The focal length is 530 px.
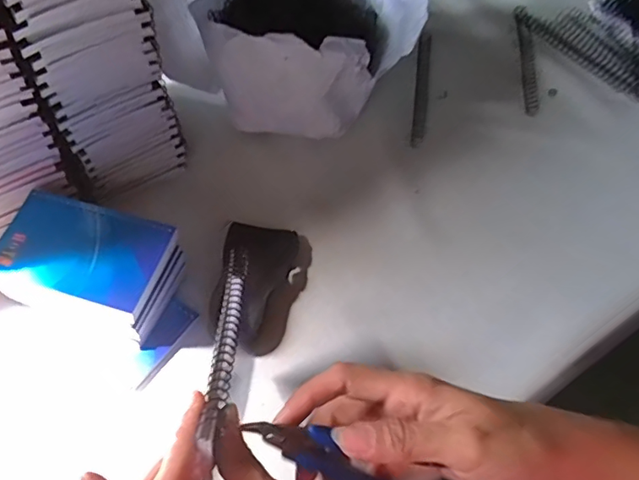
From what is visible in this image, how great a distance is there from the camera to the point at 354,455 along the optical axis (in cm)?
23.5

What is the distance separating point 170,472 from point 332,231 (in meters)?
0.286

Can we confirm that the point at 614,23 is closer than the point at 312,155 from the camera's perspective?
No

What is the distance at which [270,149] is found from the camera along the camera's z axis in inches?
20.77

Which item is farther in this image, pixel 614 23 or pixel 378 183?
pixel 614 23

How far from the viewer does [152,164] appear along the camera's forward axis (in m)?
0.484

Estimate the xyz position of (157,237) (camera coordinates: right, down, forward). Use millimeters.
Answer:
(-125, -1, 400)

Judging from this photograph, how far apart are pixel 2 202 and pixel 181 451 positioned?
0.302 m

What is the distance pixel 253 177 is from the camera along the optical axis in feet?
1.679

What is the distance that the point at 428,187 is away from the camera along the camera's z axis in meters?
0.502

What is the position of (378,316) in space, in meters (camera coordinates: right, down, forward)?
(0.045, 0.062, 0.429)

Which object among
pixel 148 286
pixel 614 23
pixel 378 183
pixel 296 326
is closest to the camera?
pixel 148 286

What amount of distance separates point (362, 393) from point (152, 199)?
31.1 centimetres

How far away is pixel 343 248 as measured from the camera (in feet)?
1.535

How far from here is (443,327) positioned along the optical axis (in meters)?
0.430

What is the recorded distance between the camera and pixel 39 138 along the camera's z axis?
40.0cm

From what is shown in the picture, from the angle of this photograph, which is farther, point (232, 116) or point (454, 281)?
point (232, 116)

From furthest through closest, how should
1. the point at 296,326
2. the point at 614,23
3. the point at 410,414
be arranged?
the point at 614,23, the point at 296,326, the point at 410,414

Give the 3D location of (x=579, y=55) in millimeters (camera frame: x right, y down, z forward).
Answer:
(260, -183, 605)

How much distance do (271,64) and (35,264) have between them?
0.253 meters

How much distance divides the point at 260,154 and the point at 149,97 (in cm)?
12.2

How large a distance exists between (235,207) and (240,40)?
5.47 inches

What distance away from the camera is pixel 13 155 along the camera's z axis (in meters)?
0.397
